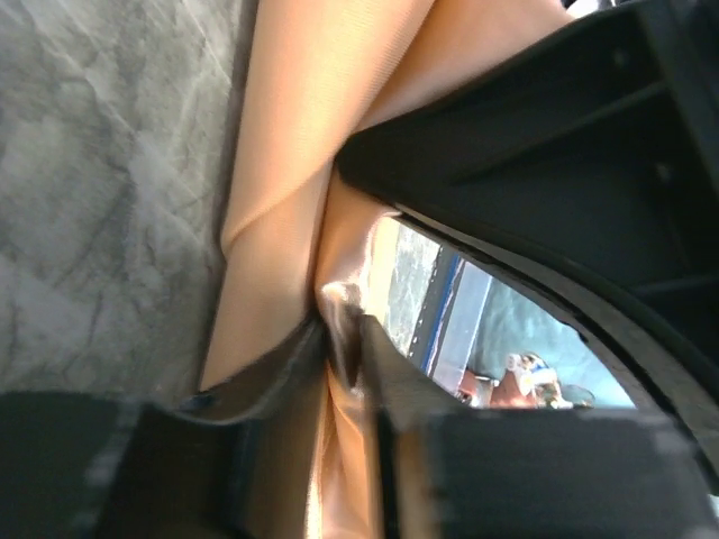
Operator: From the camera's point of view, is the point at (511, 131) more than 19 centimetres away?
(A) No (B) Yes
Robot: A
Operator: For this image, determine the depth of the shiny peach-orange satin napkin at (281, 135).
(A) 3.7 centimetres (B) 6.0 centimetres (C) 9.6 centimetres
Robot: C
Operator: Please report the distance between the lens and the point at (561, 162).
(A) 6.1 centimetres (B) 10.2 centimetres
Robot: B
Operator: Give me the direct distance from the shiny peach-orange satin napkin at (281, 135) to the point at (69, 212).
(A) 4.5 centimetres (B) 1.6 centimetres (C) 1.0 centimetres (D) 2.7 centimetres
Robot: A
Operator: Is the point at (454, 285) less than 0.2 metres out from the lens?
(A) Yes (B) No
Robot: B
